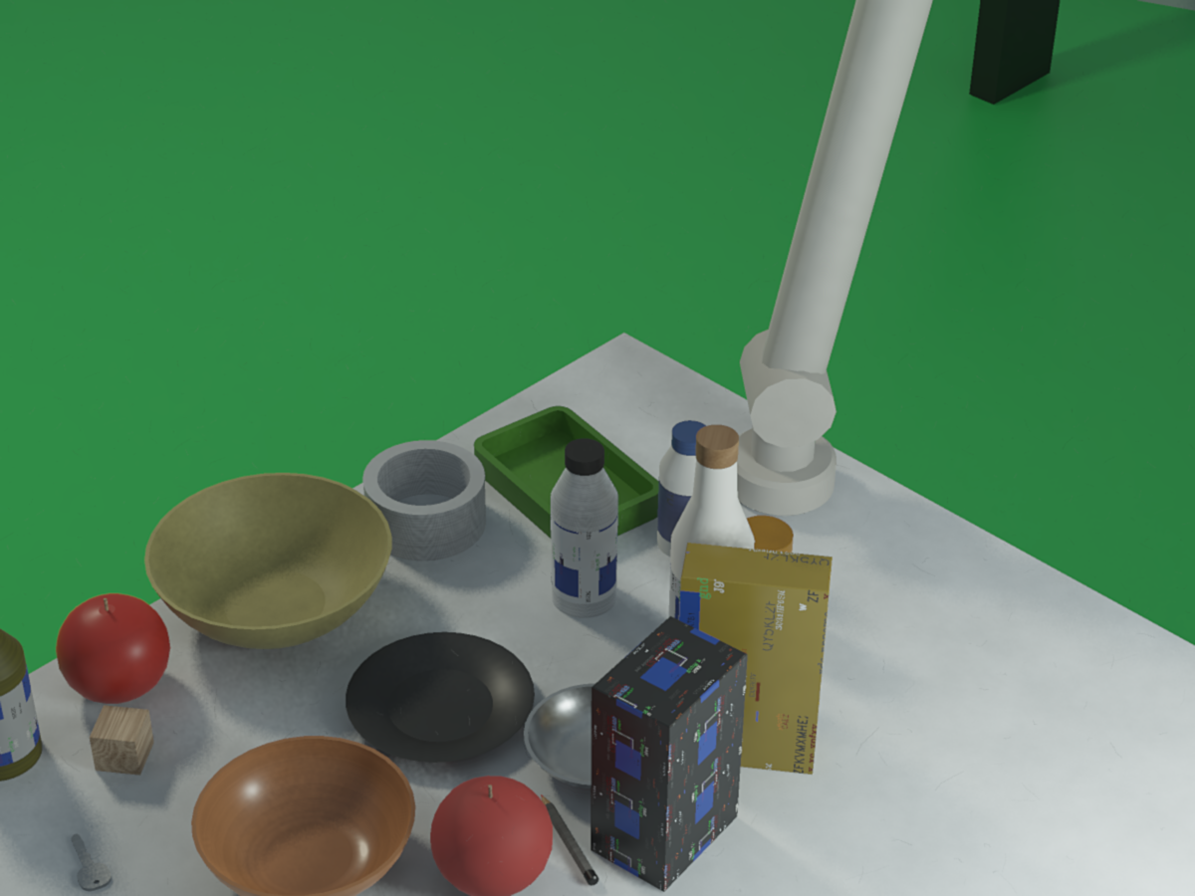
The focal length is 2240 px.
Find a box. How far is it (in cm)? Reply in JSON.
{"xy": [666, 752], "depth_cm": 145.2}
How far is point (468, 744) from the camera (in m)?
1.630
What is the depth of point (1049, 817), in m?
1.590
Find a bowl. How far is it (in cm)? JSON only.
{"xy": [304, 818], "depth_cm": 157.9}
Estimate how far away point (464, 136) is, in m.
4.077
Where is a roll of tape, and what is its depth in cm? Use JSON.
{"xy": [429, 477], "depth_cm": 187.2}
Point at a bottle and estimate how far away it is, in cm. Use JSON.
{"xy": [584, 534], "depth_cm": 170.7}
